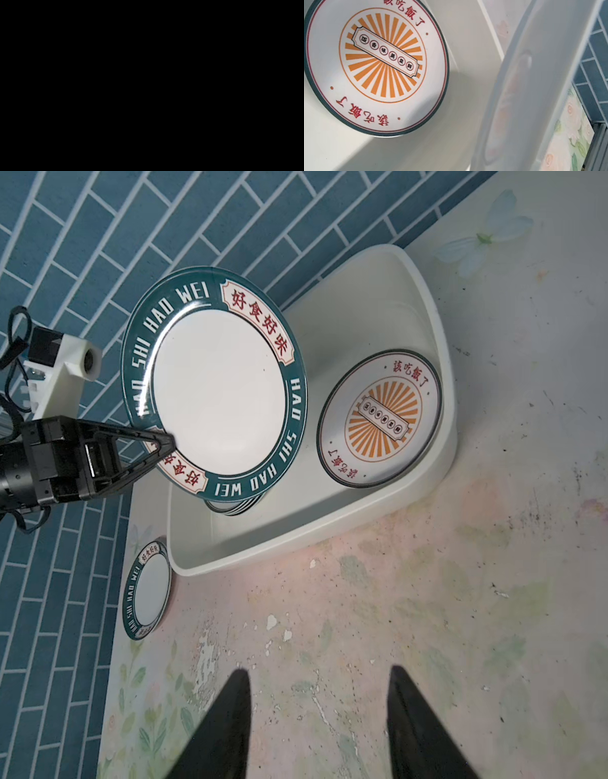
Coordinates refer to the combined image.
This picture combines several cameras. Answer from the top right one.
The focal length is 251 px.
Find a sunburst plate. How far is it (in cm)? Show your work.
Position in the image: (379, 57)
Opposite edges: (313, 89), (437, 23)
Size in the image = sqrt((437 - 313)**2 + (89 - 23)**2) = 140 px
Physical size ~ 17.4 cm
Depth = focal length * physical size / size in the image = 251 * 17.4 / 140 = 31.2 cm
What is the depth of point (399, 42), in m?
0.329
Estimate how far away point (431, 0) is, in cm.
35.1
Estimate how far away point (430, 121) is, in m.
0.343
